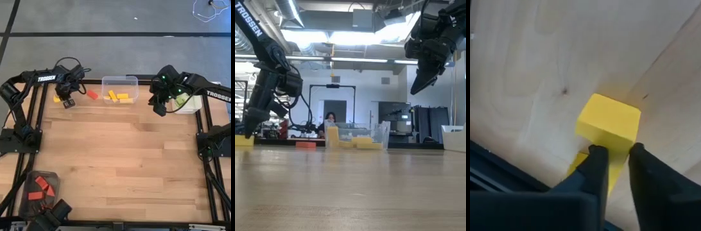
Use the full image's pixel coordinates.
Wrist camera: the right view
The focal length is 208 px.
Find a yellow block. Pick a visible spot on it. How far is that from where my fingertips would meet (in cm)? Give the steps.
Where the fingertips would meet: pixel (618, 153), depth ≈ 11.0 cm
Yellow block: pixel (608, 120), depth ≈ 10.1 cm
Forward = object depth - fingertip depth = 10.1 - 11.0 = -0.9 cm
Right of the fingertips ≈ -0.6 cm
Down from the fingertips ≈ -1.7 cm
Total distance = √(forward² + right² + down²) = √((-0.9)² + (-0.6)² + (-1.7)²) = 2.0 cm
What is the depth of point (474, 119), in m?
0.161
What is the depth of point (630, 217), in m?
0.169
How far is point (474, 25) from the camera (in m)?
0.118
